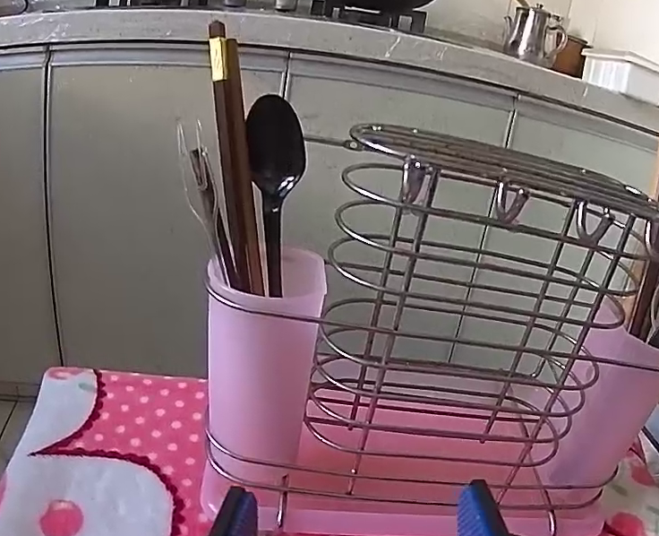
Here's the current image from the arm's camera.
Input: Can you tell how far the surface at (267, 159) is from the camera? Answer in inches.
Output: about 11.2 in
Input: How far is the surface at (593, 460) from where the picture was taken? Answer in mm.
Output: about 301 mm
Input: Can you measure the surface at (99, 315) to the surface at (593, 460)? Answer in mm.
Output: about 894 mm
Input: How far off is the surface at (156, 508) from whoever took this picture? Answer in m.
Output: about 0.318 m
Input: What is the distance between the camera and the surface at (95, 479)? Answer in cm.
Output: about 33.2 cm
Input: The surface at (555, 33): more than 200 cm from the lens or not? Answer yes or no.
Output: no
